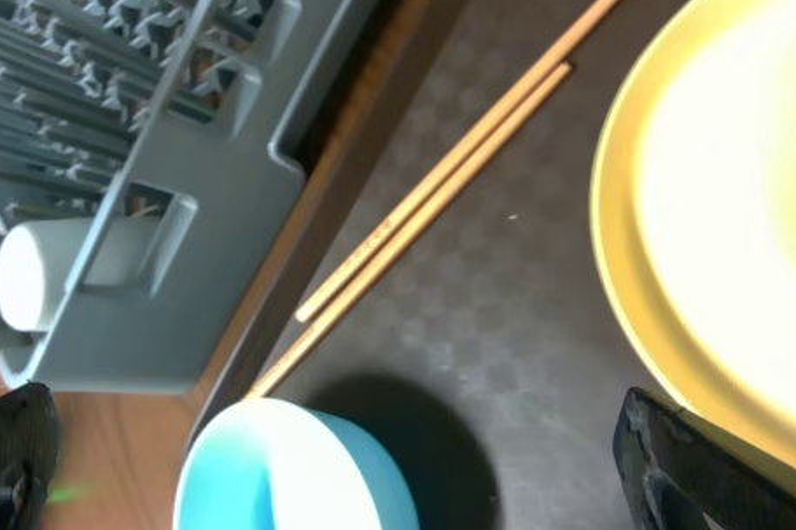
### What is the remaining forward travel for the fingers to reach the blue bowl at (289, 480), in centimeters?
13.3 cm

### How far should the hand move laterally to line up with the blue bowl at (289, 480), in centimeters?
Left 2.1 cm

### How far apart sideways are the gripper tips and the yellow plate at (744, 179), and in what direction, in centimeters?
Right 13.9 cm

### How far ahead of the fingertips is the yellow plate at (744, 179), measured along the gripper's pointing direction, in centimeters?
10.9 cm

